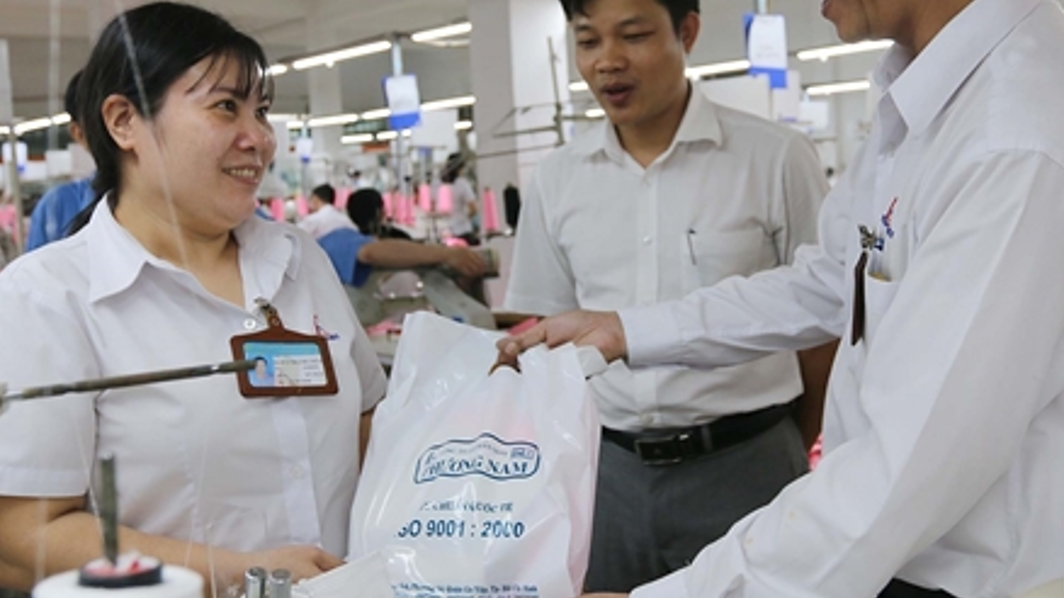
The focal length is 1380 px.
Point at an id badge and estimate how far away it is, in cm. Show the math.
Pixel: (283, 360)
Edge pixels: (234, 341), (334, 380)
Apparent span = √((334 - 234)² + (380 - 341)²) = 107 px
Real span ≈ 11.3 cm
Distance = focal length × real span / apparent span = 1380 × 11.3 / 107 = 145.7 cm
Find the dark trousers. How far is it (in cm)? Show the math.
Pixel: (691, 516)
Edge pixels: (596, 514), (810, 470)
Apparent span = √((810 - 596)² + (514 - 470)²) = 218 px
Real span ≈ 31.4 cm
Distance = focal length × real span / apparent span = 1380 × 31.4 / 218 = 198.8 cm
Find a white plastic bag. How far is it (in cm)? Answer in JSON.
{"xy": [479, 484], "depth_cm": 128.5}
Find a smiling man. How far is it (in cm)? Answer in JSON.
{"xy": [666, 246], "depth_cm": 208.1}
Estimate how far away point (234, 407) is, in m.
1.430
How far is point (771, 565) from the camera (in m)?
1.171
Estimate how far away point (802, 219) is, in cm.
211.3
